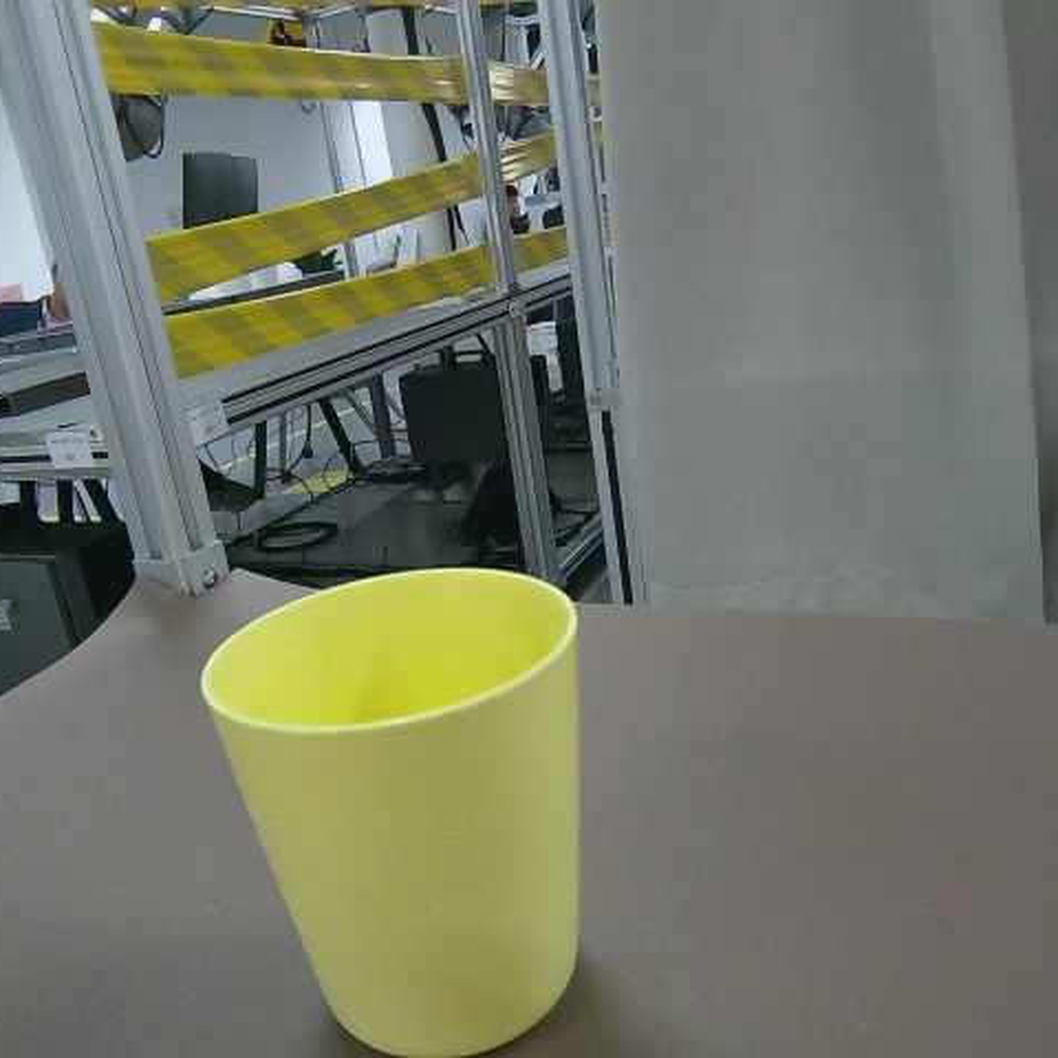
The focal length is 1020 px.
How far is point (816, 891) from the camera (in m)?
0.259
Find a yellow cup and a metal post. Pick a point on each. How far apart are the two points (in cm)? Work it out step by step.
Yellow cup: pixel (459, 935), depth ≈ 21.2 cm
Metal post: pixel (42, 42), depth ≈ 45.6 cm
Offset across the image ≈ 35.3 cm
Depth offset = 45.6 − 21.2 = 24.4 cm
Total distance = √(offset across the image² + depth offset²) = √(35.3² + 24.4²) = 42.9 cm
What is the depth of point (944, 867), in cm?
25.9
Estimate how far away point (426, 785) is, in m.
0.195
